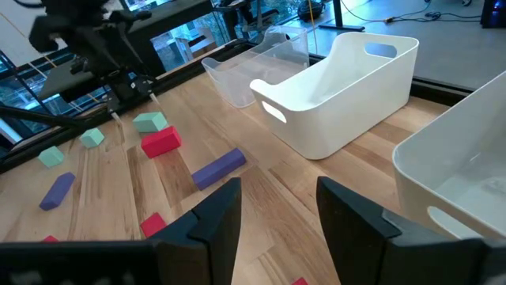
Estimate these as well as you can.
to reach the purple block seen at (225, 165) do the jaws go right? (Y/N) N
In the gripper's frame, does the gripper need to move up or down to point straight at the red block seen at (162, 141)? Down
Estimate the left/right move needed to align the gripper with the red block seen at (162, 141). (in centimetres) Left 17.5 centimetres
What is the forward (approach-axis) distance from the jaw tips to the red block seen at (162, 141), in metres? 0.317 metres
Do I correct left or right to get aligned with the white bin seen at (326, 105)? Right
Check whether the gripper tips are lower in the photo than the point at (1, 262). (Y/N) N
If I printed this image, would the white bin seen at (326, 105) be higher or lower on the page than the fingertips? Higher
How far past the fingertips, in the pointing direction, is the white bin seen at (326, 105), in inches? 6.8 inches
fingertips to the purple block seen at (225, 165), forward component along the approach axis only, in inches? 8.8 inches
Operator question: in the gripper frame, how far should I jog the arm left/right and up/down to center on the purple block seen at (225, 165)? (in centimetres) Left 5.5 centimetres, down 9.6 centimetres
